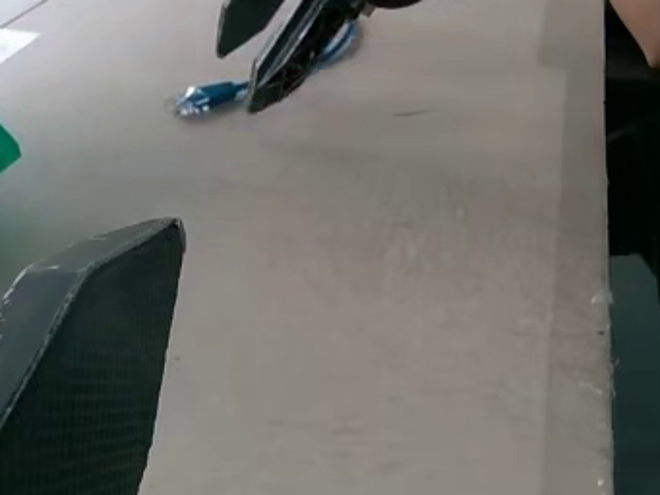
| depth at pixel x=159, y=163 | 0.39 m |
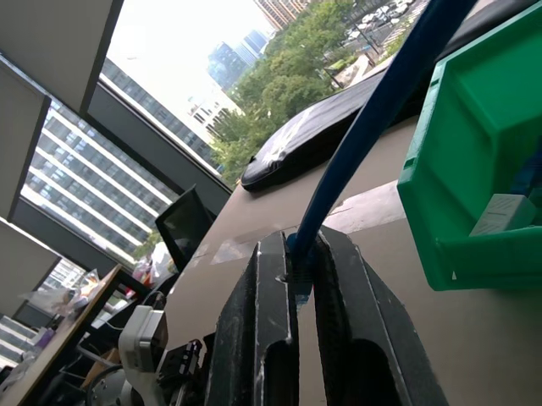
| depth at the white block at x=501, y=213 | 0.20 m |
